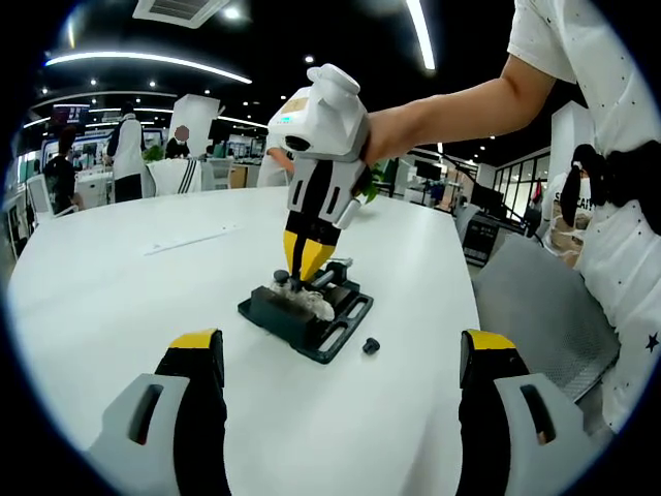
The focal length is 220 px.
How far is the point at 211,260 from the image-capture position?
37.2 centimetres

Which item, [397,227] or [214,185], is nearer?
[397,227]

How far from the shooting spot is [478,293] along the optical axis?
0.402 meters

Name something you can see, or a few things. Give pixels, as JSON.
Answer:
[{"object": "short sleeve", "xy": [547, 42]}]

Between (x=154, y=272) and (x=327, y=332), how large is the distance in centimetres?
31.5

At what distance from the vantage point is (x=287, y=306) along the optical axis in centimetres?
22.5

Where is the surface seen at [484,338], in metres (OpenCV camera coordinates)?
(0.072, 0.047, 0.081)

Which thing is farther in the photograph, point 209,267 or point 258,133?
point 258,133

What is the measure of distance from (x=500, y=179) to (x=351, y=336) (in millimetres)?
6678

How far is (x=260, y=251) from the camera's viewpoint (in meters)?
0.457

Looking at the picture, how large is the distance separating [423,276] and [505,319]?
9.12 inches

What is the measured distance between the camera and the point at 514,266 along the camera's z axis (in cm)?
33.1

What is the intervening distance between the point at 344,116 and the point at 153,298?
0.336 m

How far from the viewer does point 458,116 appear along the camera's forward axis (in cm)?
18.2

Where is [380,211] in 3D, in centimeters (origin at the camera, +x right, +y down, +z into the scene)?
(24.1, -16.6, 117.0)

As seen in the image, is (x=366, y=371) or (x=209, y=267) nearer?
(x=366, y=371)

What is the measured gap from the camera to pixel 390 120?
0.198 meters

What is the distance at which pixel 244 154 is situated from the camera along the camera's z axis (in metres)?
4.854
